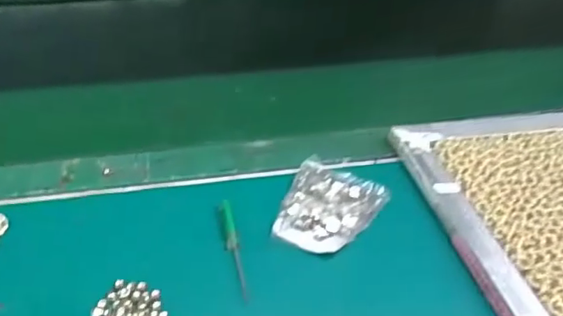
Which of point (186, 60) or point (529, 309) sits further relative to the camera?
point (186, 60)

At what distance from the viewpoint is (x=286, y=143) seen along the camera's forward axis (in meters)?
0.633

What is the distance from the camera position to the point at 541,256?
562 mm

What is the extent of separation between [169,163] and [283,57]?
1.356ft

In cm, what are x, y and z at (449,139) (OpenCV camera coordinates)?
(18.2, -2.0, 65.7)

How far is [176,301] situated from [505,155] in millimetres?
400

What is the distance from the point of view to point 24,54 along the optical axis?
816 mm

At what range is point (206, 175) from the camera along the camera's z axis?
583 millimetres

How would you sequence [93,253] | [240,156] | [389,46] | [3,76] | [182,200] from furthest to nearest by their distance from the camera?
[389,46], [3,76], [240,156], [182,200], [93,253]

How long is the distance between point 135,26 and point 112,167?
15.71 inches

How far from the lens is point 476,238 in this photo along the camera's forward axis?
0.566 m

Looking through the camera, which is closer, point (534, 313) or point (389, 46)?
point (534, 313)

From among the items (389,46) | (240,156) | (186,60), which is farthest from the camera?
(389,46)

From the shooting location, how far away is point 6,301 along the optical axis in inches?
17.56

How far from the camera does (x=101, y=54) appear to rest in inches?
34.60

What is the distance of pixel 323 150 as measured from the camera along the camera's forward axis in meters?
0.640

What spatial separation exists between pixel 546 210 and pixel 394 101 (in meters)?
0.343

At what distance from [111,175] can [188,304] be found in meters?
0.166

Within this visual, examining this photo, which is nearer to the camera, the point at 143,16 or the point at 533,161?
the point at 533,161

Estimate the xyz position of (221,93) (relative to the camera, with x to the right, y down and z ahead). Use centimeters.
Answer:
(-8.1, -8.4, 69.8)

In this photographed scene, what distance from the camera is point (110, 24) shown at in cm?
86.7

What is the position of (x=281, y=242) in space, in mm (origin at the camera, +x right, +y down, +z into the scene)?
(-3, 84, 537)

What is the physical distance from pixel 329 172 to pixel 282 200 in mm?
65
